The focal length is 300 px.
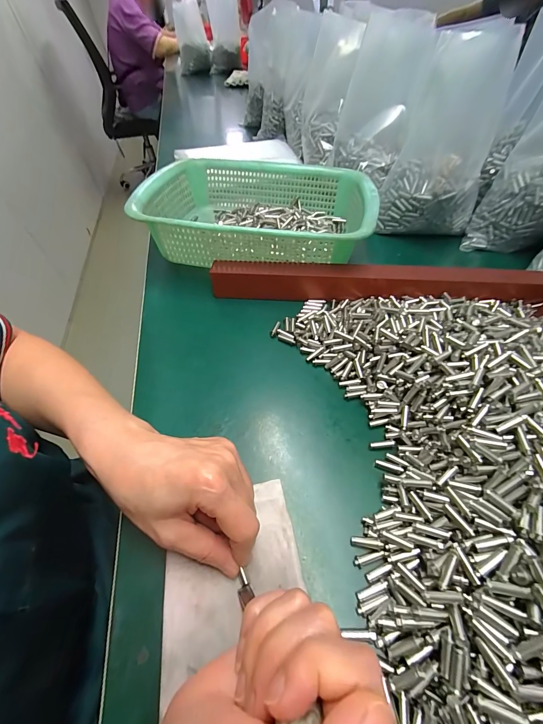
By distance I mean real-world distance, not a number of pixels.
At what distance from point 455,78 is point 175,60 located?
6.624ft

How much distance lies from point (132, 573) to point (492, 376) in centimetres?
28.8

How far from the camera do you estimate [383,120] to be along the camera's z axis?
0.442 metres

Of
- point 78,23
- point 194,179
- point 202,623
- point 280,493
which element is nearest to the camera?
point 202,623

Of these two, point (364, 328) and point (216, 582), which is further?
point (364, 328)

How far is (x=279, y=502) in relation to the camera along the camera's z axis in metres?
0.226

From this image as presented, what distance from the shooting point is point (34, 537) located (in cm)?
18.1

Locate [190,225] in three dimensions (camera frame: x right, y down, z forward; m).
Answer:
(-0.089, -0.150, 0.334)

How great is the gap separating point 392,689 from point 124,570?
0.170m

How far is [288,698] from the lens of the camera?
10.3cm

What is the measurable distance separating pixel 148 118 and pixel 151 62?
309 millimetres

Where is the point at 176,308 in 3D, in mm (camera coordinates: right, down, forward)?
(-138, -78, 442)

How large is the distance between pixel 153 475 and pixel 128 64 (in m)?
2.604

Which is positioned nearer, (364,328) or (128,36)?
(364,328)

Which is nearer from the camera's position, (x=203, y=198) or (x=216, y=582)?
(x=216, y=582)

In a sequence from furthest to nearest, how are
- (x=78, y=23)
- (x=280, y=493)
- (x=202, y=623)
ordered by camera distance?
(x=78, y=23) → (x=280, y=493) → (x=202, y=623)

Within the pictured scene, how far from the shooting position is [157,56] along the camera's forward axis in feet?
5.685

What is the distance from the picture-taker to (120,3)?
1633 mm

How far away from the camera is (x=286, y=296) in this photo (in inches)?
14.60

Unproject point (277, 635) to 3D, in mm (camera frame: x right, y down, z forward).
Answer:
(3, 113, 126)

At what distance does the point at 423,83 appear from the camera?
1.299 ft

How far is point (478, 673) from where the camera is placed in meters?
0.146

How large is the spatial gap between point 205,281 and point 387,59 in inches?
18.30
